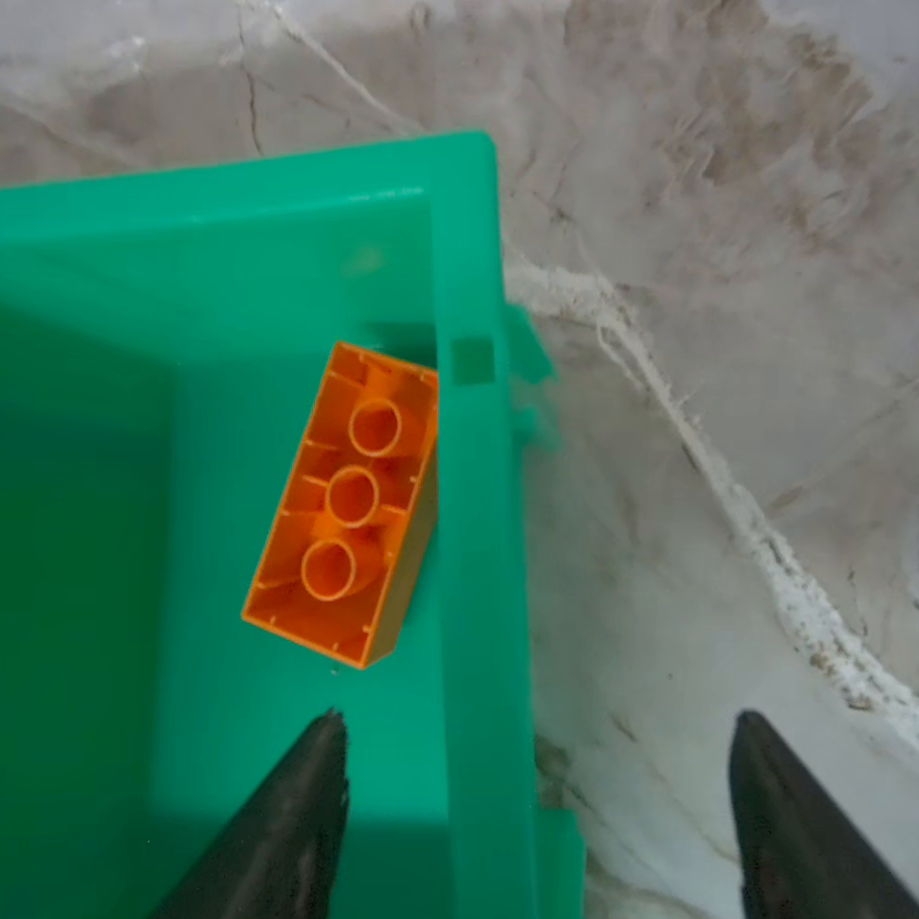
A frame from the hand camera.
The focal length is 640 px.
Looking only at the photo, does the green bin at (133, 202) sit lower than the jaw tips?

No

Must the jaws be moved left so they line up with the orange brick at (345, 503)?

Yes

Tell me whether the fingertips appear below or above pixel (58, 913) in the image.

Above

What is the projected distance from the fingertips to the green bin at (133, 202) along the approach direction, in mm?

About 46mm

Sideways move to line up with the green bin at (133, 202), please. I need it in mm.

Left: 70mm

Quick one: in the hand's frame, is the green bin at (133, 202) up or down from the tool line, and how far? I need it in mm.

Up: 66mm

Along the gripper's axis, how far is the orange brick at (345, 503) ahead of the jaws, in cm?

About 5.8cm

